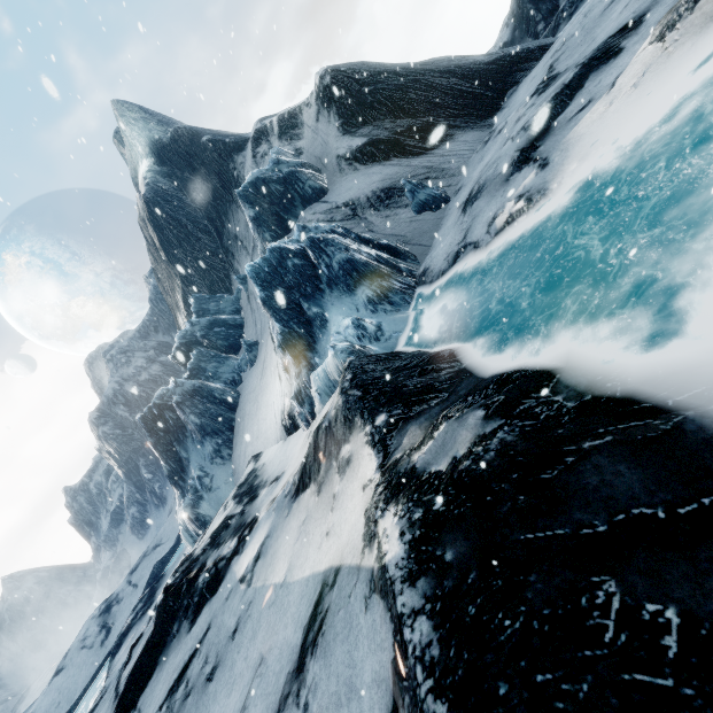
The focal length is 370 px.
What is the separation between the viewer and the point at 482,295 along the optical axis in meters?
8.56

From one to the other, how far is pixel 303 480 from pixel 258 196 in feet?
62.7

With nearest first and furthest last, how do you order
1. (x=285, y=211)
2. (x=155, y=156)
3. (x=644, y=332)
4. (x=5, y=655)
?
1. (x=644, y=332)
2. (x=285, y=211)
3. (x=155, y=156)
4. (x=5, y=655)

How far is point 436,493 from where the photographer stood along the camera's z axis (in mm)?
3810

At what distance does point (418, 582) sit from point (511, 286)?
6189mm

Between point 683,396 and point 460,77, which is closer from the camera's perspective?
point 683,396

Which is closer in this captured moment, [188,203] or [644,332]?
[644,332]

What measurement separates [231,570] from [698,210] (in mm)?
11851

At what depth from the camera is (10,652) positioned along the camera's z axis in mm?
69023

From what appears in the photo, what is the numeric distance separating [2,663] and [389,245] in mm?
102670

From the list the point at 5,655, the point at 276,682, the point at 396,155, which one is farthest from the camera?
the point at 5,655

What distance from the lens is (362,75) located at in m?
22.2

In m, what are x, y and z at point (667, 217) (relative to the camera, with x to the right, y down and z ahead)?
(4.14, -1.86, 4.84)

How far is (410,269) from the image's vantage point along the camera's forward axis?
1430 cm

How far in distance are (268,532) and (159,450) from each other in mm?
18151

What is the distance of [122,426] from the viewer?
206 ft

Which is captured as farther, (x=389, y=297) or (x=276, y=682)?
(x=389, y=297)

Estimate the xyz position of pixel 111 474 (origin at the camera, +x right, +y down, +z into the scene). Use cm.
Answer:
(-4870, 2343, 7378)

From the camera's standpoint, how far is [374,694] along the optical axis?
9.74ft

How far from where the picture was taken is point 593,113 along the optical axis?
8.37 m

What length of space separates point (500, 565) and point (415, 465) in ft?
6.45

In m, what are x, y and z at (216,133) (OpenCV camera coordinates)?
(-13.67, -21.76, 35.65)

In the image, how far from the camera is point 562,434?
336 centimetres
